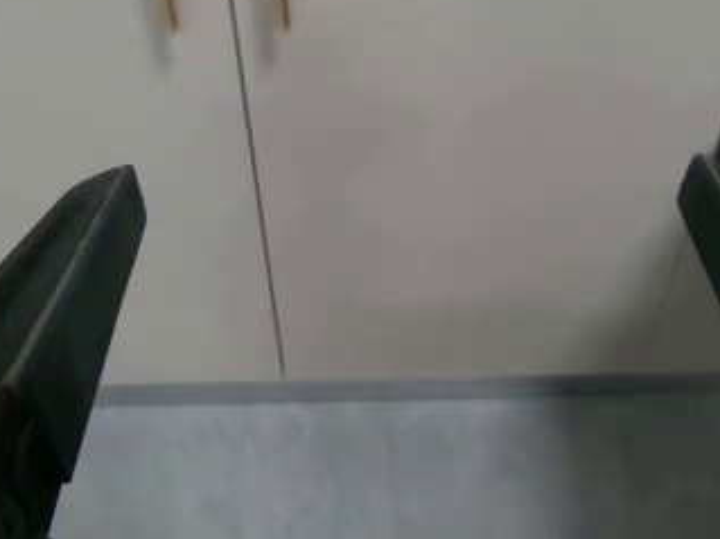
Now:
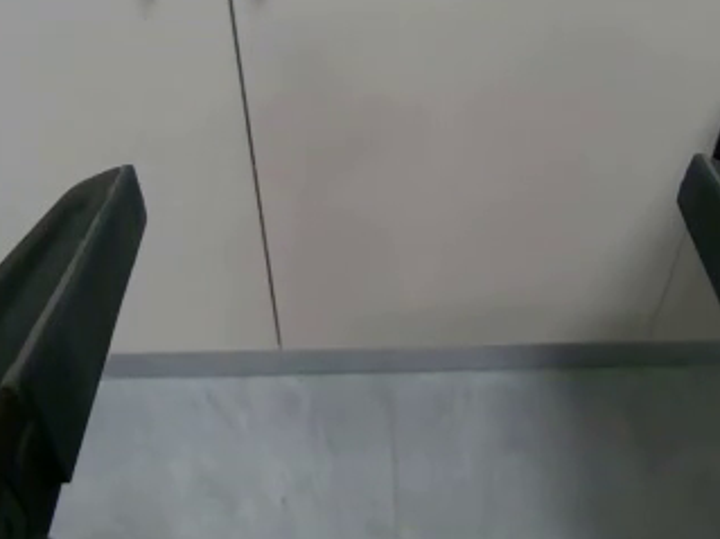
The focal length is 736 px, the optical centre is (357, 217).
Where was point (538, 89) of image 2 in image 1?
[531, 143]
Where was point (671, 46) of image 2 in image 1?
[657, 104]
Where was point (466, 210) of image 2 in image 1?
[462, 253]
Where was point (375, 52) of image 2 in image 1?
[377, 111]
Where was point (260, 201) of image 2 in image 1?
[266, 245]
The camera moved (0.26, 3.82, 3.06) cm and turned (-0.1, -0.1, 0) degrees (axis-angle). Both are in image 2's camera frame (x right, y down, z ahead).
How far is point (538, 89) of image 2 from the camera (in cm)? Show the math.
Same point in image 1: (531, 143)
Lens distortion: small
Corrected for the turn = (531, 143) rotated by (0.1, 0.1, 0) degrees = (532, 142)
Parallax in y = 142 - 89 = 53 px
Pixels from centre = 142 - 217 = -75 px
Depth = (focal length * move down - pixels from centre * move ahead) / parallax = (736 * 3.82 - (-75) * 3.06) / 53 = (2811.52 - (-229.5)) / 53 = 3041.02 / 53 = 57.4 cm
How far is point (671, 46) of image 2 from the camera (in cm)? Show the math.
Same point in image 1: (657, 104)
Lens distortion: small
Corrected for the turn = (657, 104) rotated by (0.1, 0.1, 0) degrees = (659, 103)
Parallax in y = 103 - 46 = 57 px
Pixels from centre = 103 - 217 = -114 px
Depth = (focal length * move down - pixels from centre * move ahead) / parallax = (736 * 3.82 - (-114) * 3.06) / 57 = (2811.52 - (-348.84)) / 57 = 3160.36 / 57 = 55.4 cm
